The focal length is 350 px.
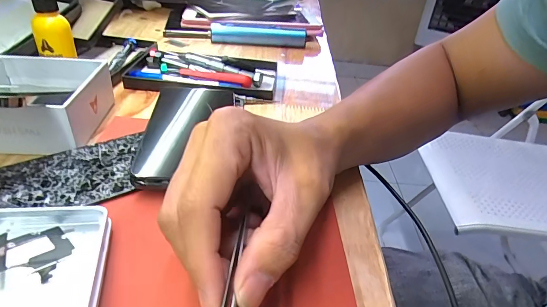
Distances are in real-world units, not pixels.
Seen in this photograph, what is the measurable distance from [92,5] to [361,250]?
1.534 ft

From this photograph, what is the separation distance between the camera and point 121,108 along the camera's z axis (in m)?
0.37

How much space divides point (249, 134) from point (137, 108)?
0.24m

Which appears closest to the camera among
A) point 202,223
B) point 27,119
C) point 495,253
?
point 202,223

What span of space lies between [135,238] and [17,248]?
62 millimetres

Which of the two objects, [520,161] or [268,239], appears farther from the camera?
[520,161]

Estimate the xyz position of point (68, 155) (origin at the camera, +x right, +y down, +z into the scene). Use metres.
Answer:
(-0.160, 0.002, 0.276)

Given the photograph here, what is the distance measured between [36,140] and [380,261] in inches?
10.81

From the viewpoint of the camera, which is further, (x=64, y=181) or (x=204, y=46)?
(x=204, y=46)

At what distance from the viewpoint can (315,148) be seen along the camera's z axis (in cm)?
19.4

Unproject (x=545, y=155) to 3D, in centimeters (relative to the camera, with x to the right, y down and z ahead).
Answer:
(68.6, 0.4, 88.8)

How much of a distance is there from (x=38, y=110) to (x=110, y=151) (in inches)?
2.29

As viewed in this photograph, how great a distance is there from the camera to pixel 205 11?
0.57m

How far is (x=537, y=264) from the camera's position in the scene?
112.9 cm

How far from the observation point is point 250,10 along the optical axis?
1.896 feet

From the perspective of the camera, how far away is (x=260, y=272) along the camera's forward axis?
15.6cm

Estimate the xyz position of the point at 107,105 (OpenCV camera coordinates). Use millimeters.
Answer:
(-166, -48, 353)

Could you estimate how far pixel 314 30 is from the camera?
0.59 metres

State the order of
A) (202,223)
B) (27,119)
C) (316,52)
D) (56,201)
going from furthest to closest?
(316,52)
(27,119)
(56,201)
(202,223)

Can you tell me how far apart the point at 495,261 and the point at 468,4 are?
3.554 feet

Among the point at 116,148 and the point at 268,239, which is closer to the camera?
the point at 268,239

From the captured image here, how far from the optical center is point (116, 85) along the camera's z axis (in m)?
0.41

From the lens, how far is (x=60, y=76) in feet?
1.13
